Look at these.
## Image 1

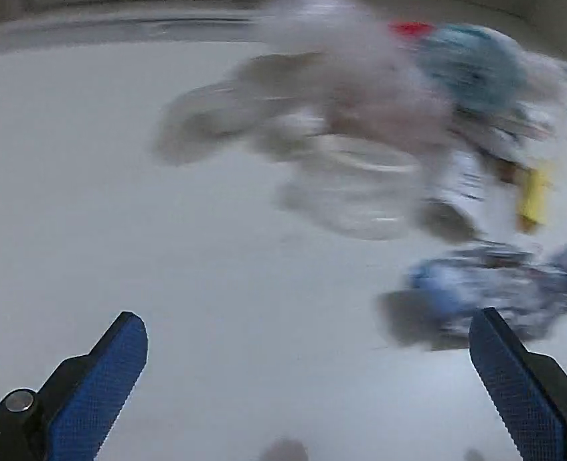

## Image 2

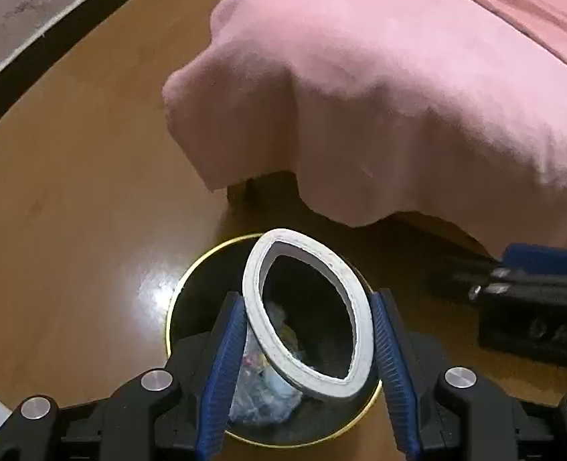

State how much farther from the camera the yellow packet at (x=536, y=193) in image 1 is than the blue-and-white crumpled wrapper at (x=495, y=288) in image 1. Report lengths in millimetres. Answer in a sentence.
The additional distance from the camera to the yellow packet at (x=536, y=193) in image 1, beyond the blue-and-white crumpled wrapper at (x=495, y=288) in image 1, is 53 millimeters.
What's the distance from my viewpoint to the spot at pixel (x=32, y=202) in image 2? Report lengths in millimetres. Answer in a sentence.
Relative to the camera, the spot at pixel (x=32, y=202) in image 2 sits at a depth of 675 millimeters.
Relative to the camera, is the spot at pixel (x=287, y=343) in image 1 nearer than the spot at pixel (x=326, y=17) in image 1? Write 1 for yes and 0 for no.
1
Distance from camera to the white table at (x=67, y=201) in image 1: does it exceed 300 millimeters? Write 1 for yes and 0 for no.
0
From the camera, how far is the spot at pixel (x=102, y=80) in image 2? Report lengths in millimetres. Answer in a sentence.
The range from the camera to the spot at pixel (x=102, y=80) in image 2 is 828 millimeters.
